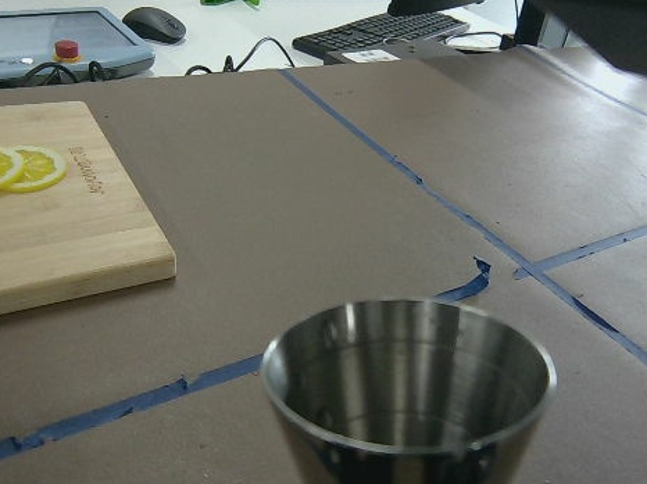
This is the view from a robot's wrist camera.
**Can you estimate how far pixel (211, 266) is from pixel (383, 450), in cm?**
27.8 cm.

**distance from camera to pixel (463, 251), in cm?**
48.0 cm.

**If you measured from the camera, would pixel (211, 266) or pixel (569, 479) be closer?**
Pixel (569, 479).

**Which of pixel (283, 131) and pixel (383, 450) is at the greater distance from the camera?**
Pixel (283, 131).

